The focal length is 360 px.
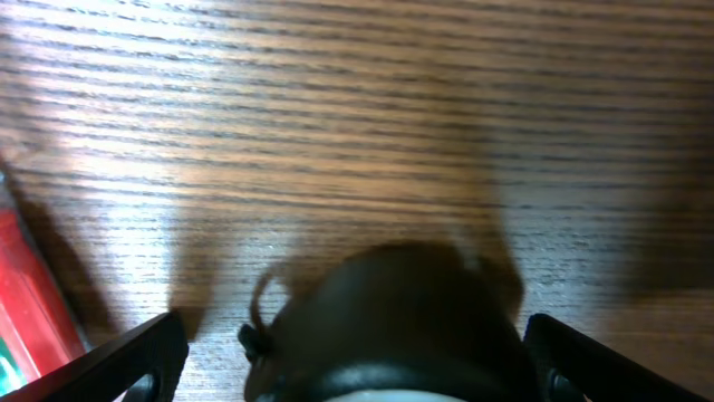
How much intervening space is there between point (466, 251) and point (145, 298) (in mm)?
83

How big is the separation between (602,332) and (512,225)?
0.162 feet

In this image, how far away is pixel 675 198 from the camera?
0.283 ft

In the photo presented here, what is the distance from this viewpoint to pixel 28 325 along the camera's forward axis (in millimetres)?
79

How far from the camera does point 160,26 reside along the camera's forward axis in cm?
6.7

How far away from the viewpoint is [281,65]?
0.071 m

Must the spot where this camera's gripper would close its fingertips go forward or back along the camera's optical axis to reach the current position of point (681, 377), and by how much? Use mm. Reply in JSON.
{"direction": "forward", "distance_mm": 18}

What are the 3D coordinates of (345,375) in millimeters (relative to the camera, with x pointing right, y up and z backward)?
(-2, -28, -58)

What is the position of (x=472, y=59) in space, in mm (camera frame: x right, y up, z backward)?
(23, 28, -72)

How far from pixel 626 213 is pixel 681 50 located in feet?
0.120

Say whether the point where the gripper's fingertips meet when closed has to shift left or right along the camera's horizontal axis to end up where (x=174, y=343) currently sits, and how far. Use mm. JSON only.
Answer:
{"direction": "left", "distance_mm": 45}

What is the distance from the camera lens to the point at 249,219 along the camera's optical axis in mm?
84

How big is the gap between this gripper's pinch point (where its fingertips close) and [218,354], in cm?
4.0

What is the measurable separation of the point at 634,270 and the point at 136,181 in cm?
12.5

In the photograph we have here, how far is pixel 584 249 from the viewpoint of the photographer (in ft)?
0.300

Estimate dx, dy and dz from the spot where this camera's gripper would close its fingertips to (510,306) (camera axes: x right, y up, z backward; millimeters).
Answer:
(43, 5, -3)

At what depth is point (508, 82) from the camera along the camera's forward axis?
7.3 centimetres

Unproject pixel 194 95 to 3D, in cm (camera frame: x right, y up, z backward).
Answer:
(-3.3, 2.1, -7.2)

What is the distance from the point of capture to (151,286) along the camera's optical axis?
0.299 ft

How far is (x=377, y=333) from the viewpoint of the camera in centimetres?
6.4

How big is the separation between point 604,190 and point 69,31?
11.7 centimetres

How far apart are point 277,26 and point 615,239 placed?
0.307 ft
